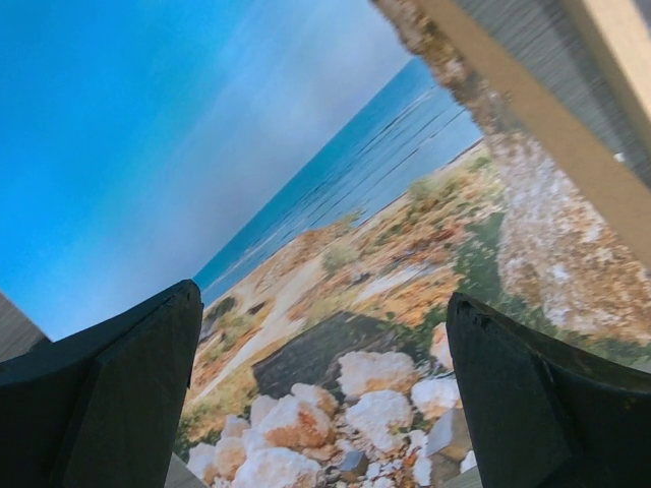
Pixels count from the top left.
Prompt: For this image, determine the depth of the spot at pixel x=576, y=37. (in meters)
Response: 0.199 m.

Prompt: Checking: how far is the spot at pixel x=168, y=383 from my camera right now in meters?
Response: 0.119 m.

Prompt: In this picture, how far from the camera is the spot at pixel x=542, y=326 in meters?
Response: 0.237 m.

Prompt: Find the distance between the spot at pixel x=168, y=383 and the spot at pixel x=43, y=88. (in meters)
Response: 0.216 m.

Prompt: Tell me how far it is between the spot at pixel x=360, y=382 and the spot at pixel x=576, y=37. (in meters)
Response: 0.215 m.

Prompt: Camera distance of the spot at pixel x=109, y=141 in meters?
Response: 0.252 m.

